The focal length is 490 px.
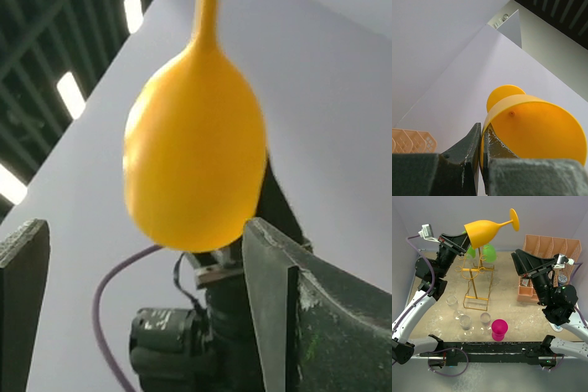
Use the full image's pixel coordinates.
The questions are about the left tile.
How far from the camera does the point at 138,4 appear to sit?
3.359 meters

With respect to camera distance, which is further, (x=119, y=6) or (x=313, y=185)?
(x=119, y=6)

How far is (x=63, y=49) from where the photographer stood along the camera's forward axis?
117.05 inches

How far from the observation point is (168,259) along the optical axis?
850 mm

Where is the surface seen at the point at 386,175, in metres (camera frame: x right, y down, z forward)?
(0.318, -0.035, 0.849)

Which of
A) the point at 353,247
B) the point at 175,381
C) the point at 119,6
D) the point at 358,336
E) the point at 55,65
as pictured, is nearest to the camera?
the point at 358,336

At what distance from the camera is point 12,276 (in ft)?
0.352

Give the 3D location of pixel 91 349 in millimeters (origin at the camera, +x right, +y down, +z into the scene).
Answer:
(-180, 261, 827)

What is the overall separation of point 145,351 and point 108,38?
3.278 m

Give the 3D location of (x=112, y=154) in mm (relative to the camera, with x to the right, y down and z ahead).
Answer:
(-156, -77, 891)

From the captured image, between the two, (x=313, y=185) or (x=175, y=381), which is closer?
(x=175, y=381)

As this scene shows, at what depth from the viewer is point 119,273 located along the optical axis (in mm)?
851

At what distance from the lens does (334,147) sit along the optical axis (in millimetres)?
864

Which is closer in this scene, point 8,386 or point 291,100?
point 8,386

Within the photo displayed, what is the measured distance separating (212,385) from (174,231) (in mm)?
183

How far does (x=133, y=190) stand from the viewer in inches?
10.37

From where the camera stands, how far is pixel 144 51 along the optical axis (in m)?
0.921

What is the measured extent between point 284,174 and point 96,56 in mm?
2825

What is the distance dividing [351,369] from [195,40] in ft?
0.554

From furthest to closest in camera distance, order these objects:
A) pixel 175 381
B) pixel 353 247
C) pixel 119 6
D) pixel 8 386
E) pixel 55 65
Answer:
pixel 119 6
pixel 55 65
pixel 353 247
pixel 175 381
pixel 8 386

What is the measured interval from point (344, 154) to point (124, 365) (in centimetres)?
51.9

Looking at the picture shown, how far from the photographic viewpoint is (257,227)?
0.139 m

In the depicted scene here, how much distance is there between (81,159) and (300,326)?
0.834 meters
